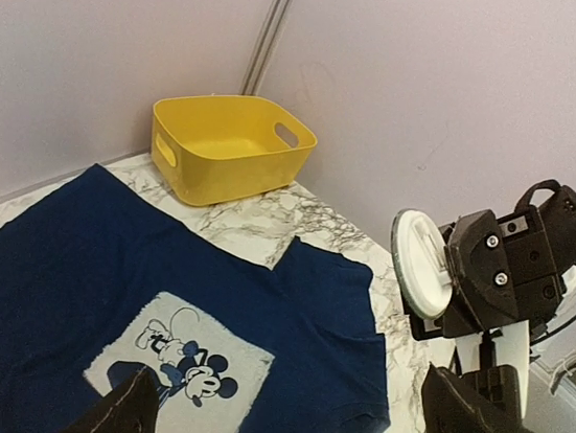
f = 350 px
Need the closer of pixel x=441, y=207 and pixel x=270, y=110 to the camera.
A) pixel x=441, y=207
B) pixel x=270, y=110
-> A
Need the closer of pixel x=504, y=349 and pixel x=360, y=299 to the camera.
A) pixel x=504, y=349
B) pixel x=360, y=299
-> A
Need the closer of pixel x=496, y=14 and pixel x=181, y=111 to the camera.
A) pixel x=496, y=14
B) pixel x=181, y=111
-> A
What's the z-distance of pixel x=506, y=13 from the camera?
A) 22.7 centimeters
B) 67.6 centimeters
C) 32.6 centimeters
D) 47.0 centimeters
-> D
Based on this photo, what's the distance between pixel x=270, y=110 and pixel x=496, y=14?
A) 52.8 centimeters
B) 25.7 centimeters
-> A
